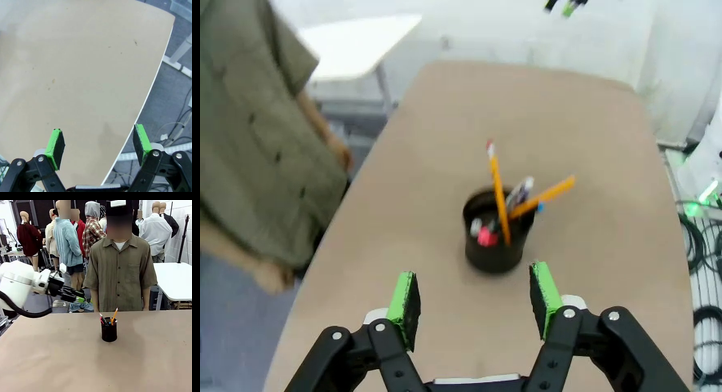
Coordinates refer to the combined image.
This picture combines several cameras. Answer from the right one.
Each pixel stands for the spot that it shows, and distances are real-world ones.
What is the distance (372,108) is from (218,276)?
1700 millimetres

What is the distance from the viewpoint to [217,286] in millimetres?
1280

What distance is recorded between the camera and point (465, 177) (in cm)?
50.2

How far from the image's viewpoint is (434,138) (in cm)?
56.8

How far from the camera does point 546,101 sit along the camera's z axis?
63.9 cm

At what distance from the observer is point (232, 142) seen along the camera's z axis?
1.300ft

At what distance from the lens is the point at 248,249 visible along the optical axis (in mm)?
516

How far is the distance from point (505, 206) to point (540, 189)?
0.560 feet

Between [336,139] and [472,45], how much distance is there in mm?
1119

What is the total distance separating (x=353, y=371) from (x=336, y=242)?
0.370 metres

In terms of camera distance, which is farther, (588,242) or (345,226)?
(345,226)

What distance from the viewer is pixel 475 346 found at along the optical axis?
337 mm

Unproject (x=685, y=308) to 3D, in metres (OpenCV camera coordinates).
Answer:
(0.341, 0.165, 0.334)

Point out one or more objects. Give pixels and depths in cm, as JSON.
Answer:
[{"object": "pens", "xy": [503, 204], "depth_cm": 32.9}]

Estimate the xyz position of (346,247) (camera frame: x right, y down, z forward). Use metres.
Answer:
(-0.175, 0.071, 0.426)

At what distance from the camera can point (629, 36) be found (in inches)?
49.59

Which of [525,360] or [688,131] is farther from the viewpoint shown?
[688,131]
